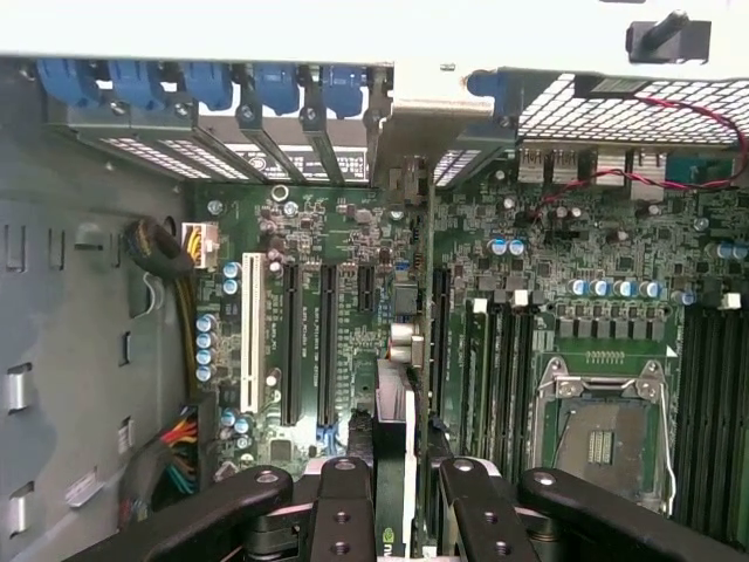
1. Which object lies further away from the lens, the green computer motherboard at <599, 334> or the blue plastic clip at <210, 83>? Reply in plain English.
The green computer motherboard, I'd say.
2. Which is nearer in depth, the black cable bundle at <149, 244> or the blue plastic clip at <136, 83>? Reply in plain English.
The nearer one is the blue plastic clip.
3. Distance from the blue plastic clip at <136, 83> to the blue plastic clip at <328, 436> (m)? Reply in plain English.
0.195 metres
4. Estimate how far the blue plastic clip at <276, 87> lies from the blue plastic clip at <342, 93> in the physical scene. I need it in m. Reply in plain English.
Roughly 0.019 metres in a straight line.
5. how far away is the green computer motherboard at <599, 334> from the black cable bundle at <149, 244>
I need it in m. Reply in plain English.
Around 0.230 metres.
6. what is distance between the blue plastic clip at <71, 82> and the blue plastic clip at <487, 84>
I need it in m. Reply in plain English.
Around 0.119 metres.
